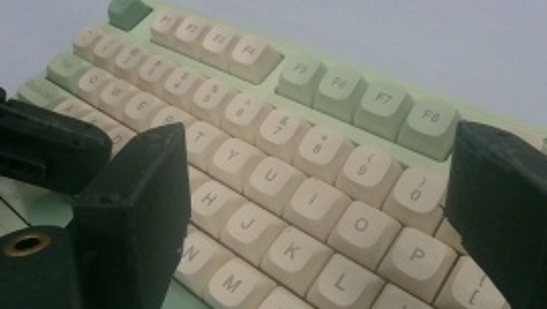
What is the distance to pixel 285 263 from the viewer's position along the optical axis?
13.8 cm

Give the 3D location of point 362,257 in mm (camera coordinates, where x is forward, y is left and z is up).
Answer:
(135, -28, -32)

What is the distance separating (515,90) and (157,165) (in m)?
0.181

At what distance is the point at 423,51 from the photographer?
22.8cm

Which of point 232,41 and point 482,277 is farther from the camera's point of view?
point 232,41

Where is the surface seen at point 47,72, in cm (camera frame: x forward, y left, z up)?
(23.2, 11.6, 4.3)

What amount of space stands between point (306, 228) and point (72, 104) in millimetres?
131

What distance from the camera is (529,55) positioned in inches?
8.32

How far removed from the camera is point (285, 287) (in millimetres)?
138

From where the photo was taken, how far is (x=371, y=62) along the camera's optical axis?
231 millimetres

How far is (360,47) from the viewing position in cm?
24.0

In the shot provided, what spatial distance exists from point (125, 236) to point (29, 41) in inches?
11.88

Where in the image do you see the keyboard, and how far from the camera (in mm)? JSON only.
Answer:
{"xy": [346, 177], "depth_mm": 149}

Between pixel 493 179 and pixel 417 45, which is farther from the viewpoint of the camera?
pixel 417 45

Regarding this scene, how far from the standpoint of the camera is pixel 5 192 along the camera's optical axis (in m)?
0.185

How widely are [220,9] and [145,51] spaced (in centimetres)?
9.3

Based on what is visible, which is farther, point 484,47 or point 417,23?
point 417,23

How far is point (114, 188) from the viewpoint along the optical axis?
2.89 inches
